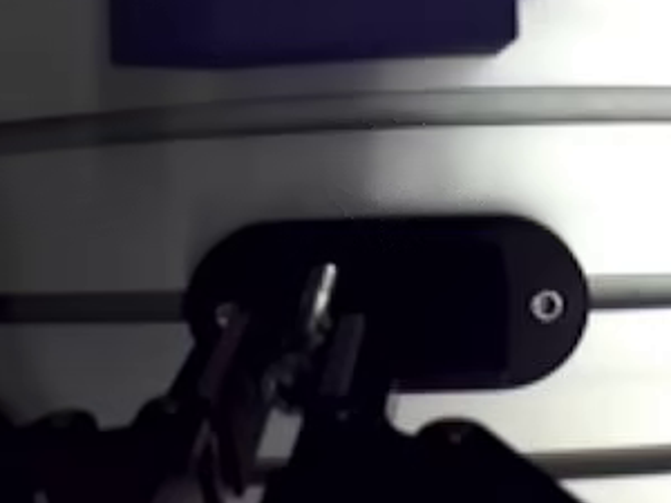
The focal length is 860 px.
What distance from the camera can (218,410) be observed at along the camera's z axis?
14.6cm

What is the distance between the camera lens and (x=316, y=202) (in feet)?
0.74

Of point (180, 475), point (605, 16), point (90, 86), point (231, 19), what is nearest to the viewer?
point (180, 475)

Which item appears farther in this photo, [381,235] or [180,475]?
[381,235]

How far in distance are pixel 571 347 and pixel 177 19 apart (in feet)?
0.42

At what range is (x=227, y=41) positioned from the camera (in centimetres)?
15.0

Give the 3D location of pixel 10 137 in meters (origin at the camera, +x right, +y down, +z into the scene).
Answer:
(-0.097, -0.034, 0.240)

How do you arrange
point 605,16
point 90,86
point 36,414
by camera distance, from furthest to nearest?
point 36,414
point 90,86
point 605,16

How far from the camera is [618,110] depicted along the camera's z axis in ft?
0.71

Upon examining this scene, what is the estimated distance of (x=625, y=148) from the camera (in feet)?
0.69

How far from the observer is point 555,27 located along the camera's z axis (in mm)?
207

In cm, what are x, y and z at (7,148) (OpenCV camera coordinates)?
(-9.7, -3.0, 23.9)

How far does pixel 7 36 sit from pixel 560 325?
0.17m

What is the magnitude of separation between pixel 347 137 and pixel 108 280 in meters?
0.08

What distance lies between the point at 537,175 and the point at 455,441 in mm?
107

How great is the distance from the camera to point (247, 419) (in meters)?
0.16

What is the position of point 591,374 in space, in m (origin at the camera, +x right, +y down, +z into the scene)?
(0.069, 0.034, 0.224)

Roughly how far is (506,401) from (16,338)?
0.474 ft

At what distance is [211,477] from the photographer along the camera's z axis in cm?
14.0

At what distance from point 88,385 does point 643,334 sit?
0.16 meters

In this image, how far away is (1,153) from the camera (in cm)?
23.6

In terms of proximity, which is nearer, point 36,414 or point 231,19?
point 231,19

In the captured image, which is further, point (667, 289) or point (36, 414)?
point (36, 414)
